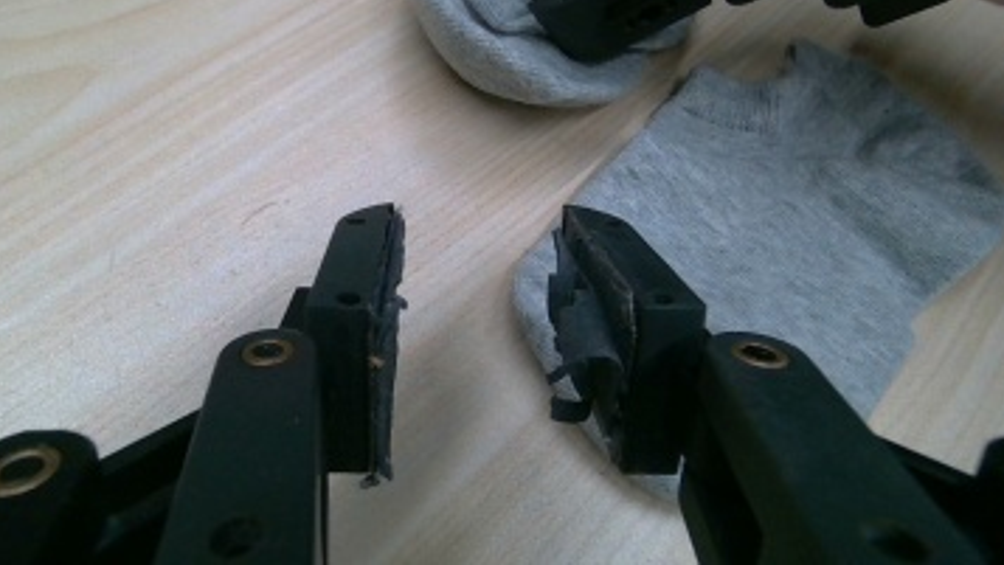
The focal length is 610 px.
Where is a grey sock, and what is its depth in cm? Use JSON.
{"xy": [811, 198], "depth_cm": 15.4}
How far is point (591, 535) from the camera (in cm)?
11.2
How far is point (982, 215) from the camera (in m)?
0.155
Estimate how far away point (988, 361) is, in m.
0.144
